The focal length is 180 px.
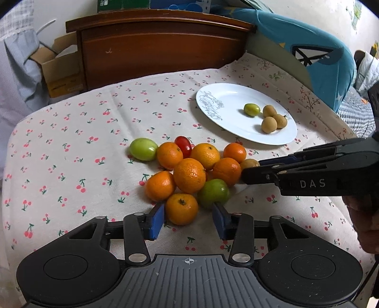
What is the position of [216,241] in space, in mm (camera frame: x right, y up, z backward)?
(25, -75, -159)

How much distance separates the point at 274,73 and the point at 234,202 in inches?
14.50

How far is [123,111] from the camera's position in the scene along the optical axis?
270 millimetres

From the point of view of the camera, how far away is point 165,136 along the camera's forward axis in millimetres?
246

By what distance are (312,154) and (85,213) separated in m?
0.254

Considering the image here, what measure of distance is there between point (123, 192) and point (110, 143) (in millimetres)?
80

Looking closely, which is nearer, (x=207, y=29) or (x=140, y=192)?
(x=140, y=192)

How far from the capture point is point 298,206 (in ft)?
0.638

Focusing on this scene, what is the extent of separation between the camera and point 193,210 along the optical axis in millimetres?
159

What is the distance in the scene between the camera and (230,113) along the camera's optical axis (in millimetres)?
303

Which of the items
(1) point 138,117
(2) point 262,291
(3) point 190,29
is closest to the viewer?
(2) point 262,291

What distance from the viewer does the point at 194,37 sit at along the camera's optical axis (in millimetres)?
369

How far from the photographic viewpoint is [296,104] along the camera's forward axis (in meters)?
0.353

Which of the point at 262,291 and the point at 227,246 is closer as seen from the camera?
the point at 262,291

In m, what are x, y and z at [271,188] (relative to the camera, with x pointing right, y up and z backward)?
(0.104, -0.032, -0.209)

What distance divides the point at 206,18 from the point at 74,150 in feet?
1.327

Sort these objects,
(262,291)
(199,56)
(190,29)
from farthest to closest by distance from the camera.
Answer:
(199,56), (190,29), (262,291)

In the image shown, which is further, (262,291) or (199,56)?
(199,56)

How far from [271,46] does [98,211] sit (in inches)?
20.53

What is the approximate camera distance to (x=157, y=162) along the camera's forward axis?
8.34 inches

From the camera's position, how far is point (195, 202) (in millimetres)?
163

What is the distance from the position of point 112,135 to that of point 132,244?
197 mm

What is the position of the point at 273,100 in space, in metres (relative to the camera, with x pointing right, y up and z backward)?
(0.193, 0.145, -0.359)
